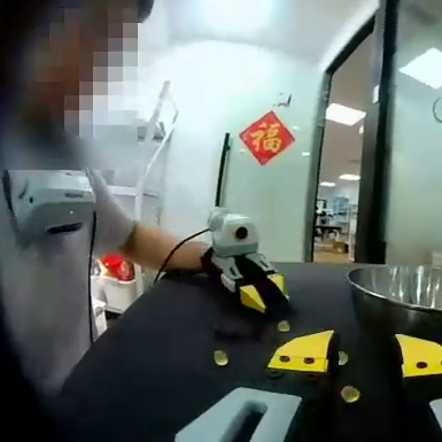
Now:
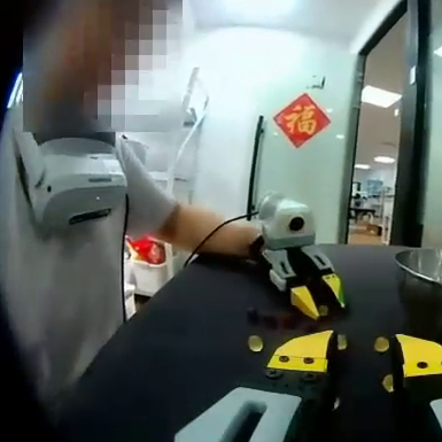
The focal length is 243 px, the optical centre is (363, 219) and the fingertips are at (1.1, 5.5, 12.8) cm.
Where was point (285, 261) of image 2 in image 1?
[233, 266]
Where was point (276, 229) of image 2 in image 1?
[223, 238]
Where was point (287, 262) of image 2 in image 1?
[235, 267]
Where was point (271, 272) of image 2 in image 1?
[222, 276]
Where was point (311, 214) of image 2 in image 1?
[254, 224]
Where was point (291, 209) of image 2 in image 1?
[235, 220]
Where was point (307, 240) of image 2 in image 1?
[251, 248]
